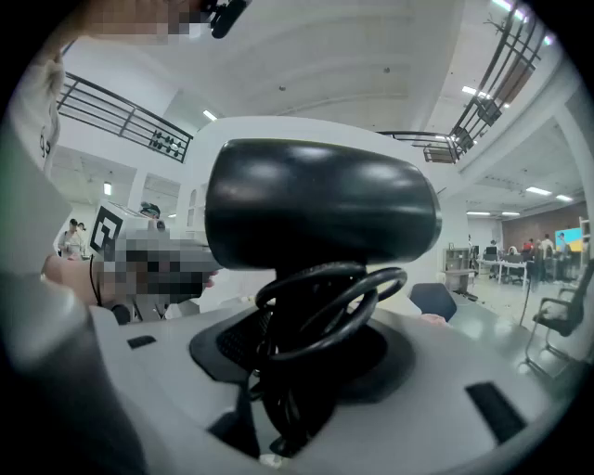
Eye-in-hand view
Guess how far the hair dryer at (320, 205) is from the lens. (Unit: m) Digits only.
0.069
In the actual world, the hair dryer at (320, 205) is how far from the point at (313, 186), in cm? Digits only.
1.1
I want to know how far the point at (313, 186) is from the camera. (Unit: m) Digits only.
0.069
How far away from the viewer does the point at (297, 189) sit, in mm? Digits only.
68
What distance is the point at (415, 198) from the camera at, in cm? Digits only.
7.2
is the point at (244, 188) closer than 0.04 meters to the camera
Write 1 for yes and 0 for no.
0
